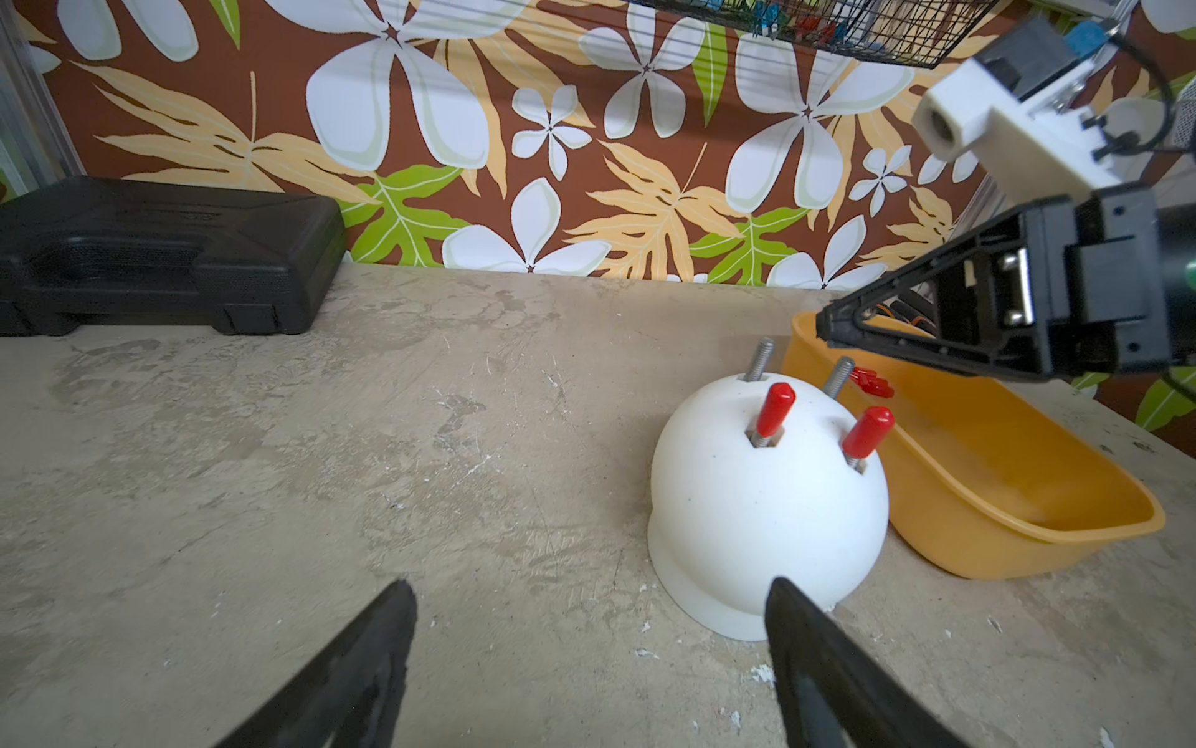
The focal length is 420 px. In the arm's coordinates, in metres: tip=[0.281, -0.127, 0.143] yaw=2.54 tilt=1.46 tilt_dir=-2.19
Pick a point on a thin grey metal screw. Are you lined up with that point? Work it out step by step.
Thin grey metal screw: at (762, 356)
Where the gripper would land if lowered straight down: below the image
Offset right in the image ≈ 0.091 m
Offset up in the image ≈ 0.136 m
Image right, in the arm's axes = (cos(yaw), sin(yaw)) = (cos(2.54), sin(2.54)) = (-0.824, 0.566)
Image up, in the arm's axes = (-sin(yaw), cos(yaw)) = (-0.566, -0.824)
Move = offset right × image right + offset up × image up = 0.091 × (-0.824, 0.566) + 0.136 × (-0.566, -0.824) = (-0.152, -0.061) m
New position = tip + move = (0.281, -0.127) + (-0.152, -0.061) = (0.129, -0.188) m
Distance to move = √((-0.152)² + (-0.061)²) = 0.164 m
Lined up (within 0.02 m)? 0.164 ≥ 0.02, so no
